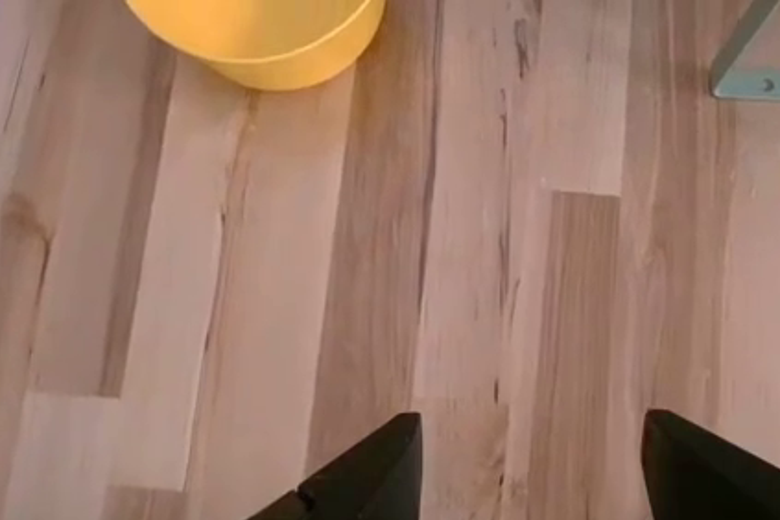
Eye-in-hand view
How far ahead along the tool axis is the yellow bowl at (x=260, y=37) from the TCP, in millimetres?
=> 224 mm
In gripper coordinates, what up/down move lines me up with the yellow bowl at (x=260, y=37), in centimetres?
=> up: 8.9 cm
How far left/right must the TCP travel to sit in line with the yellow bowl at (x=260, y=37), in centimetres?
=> left: 11.8 cm
